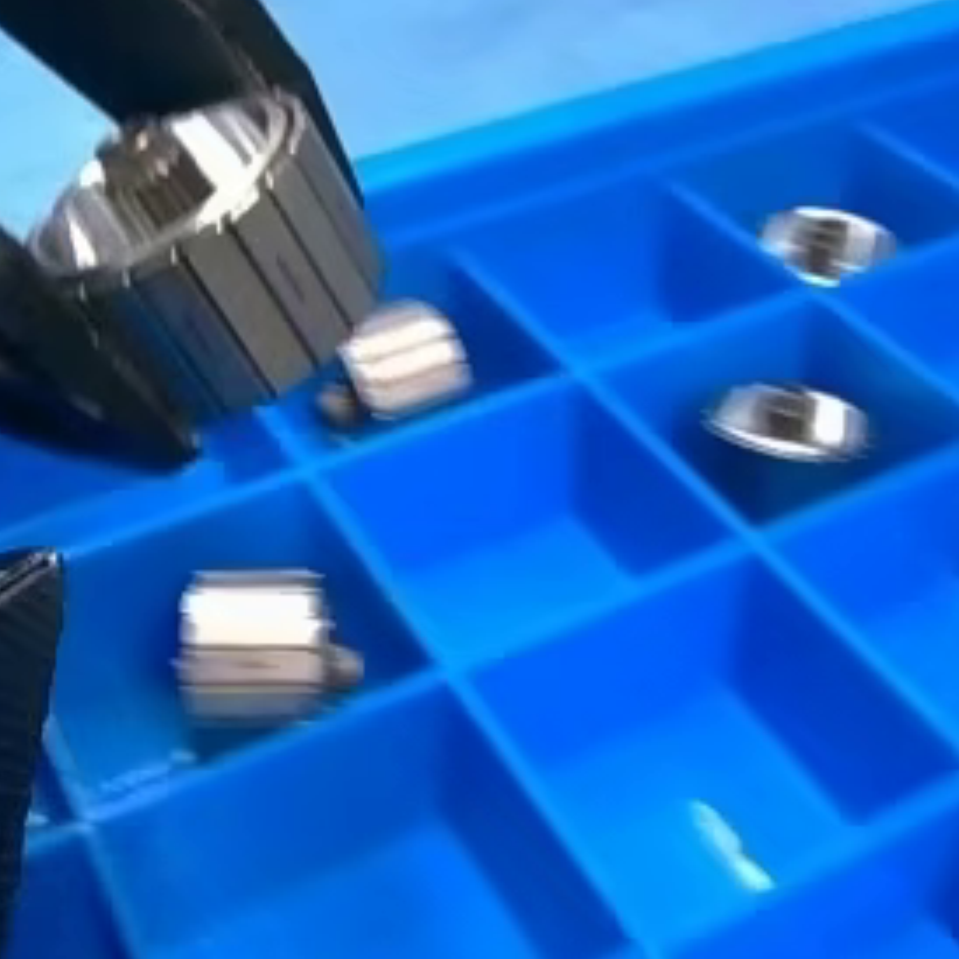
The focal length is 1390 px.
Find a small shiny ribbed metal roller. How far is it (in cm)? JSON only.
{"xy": [218, 243], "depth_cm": 13.8}
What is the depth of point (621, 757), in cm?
23.0
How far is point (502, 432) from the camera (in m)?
0.25
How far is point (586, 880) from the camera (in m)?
0.18
